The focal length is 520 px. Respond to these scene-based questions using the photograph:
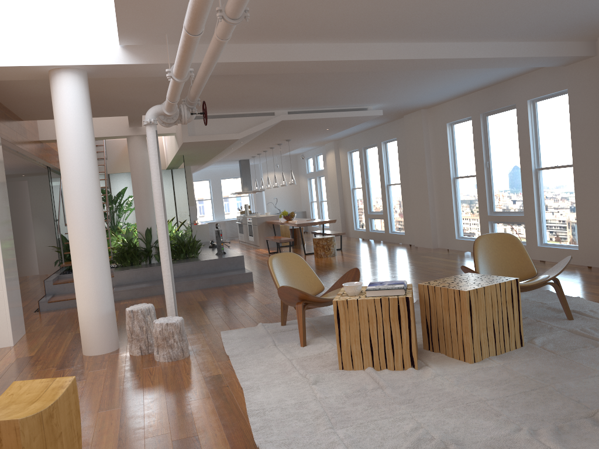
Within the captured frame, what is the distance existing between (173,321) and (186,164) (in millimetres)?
8259

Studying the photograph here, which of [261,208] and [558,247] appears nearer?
[558,247]

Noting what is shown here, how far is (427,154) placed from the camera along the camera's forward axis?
10.1 metres

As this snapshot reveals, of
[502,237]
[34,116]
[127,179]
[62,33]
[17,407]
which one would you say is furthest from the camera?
[127,179]

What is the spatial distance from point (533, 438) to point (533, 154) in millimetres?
5920

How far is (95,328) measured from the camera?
4.77 metres

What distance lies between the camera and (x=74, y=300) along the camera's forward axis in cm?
747

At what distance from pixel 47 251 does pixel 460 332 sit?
36.9 ft

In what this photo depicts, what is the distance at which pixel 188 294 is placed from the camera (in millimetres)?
7568

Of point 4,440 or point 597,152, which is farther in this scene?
point 597,152

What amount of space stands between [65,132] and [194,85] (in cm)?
123

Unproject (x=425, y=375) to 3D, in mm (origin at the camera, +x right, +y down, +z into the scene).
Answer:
(840, 1008, 3458)

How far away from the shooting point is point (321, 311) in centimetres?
568

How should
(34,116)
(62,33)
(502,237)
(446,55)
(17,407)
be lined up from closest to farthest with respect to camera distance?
(17,407) → (62,33) → (502,237) → (446,55) → (34,116)

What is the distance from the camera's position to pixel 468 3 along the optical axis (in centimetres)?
451

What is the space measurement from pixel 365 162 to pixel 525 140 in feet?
18.7

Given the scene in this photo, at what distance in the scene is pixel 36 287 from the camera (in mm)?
10136

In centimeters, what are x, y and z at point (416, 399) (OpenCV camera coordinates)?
(70, 105, 310)

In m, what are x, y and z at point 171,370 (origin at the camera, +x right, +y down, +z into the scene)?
(-1.02, 1.16, 4.11)

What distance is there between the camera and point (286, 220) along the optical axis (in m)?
12.7

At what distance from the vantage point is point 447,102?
9.37 metres

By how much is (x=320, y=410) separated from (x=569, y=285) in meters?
3.97

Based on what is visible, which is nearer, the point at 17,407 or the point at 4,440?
the point at 4,440
